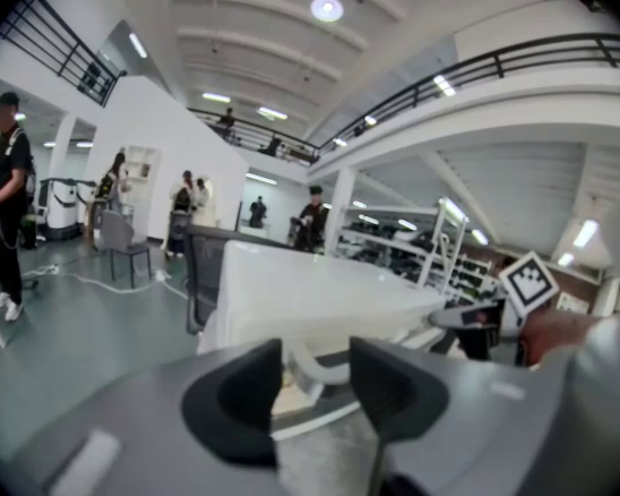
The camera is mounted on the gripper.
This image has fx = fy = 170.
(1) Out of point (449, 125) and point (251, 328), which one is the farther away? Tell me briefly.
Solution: Point (449, 125) is more distant.
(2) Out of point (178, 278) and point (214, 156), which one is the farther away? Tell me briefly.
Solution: Point (214, 156) is more distant.
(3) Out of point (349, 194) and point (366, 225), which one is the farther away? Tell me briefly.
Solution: Point (349, 194) is more distant.
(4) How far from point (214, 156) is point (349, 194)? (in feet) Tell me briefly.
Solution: Just about 9 ft.
